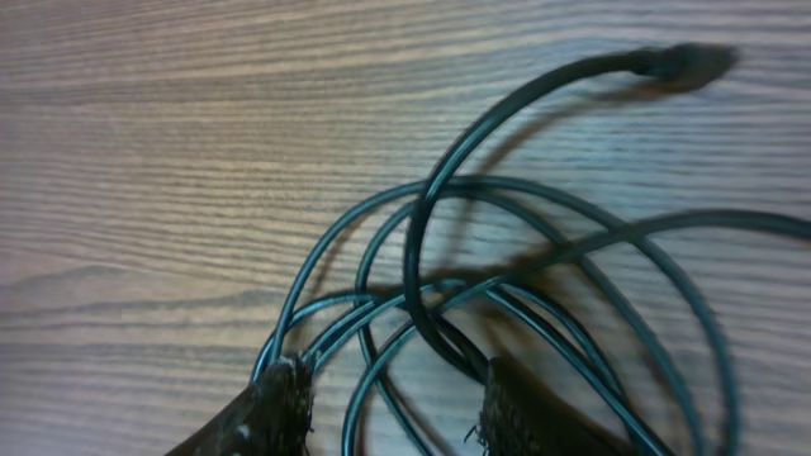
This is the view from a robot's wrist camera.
Edge to edge, the black plug at [691, 63] spans 15 mm.
Physically, the black plug at [691, 63] is about 27 mm in length.
Along the camera's viewing axis, the black plug at [691, 63] is 131 mm out.
